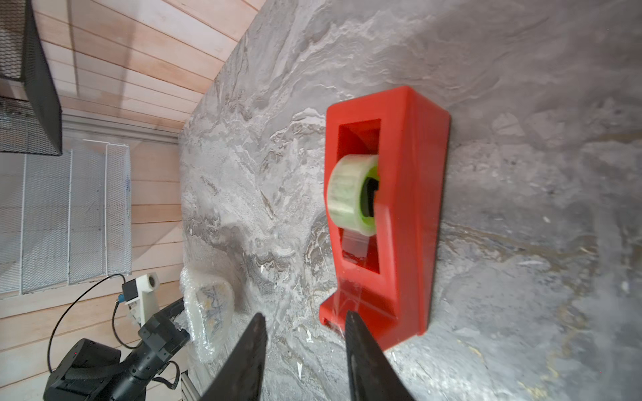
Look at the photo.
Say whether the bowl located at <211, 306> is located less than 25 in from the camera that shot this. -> Yep
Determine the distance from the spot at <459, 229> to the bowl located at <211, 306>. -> Roughly 12.7 in
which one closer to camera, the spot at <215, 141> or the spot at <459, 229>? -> The spot at <459, 229>
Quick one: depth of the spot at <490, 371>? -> Roughly 5.7 in
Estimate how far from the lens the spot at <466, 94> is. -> Roughly 5.9 in
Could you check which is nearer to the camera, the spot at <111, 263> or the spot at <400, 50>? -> The spot at <400, 50>
